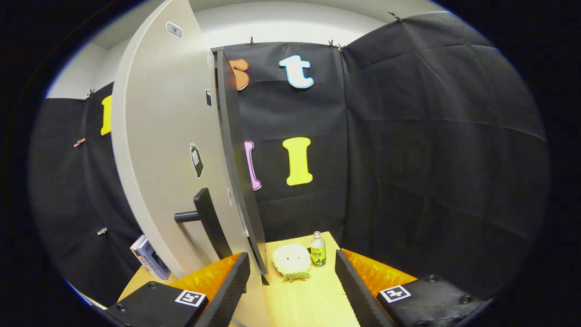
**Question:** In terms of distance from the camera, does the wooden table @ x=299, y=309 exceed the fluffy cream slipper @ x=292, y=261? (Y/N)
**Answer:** N

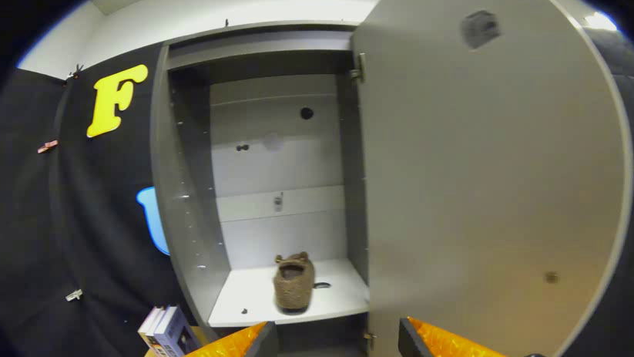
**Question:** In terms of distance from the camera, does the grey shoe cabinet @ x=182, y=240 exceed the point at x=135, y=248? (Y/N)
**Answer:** N

